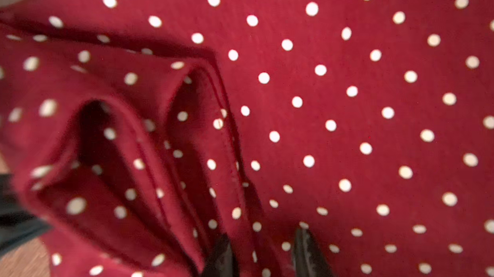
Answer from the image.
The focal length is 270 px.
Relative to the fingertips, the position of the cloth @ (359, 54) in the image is higher.
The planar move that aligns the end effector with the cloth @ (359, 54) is 2.7 centimetres to the right and 6.2 centimetres up.
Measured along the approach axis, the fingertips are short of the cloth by 2.2 centimetres.
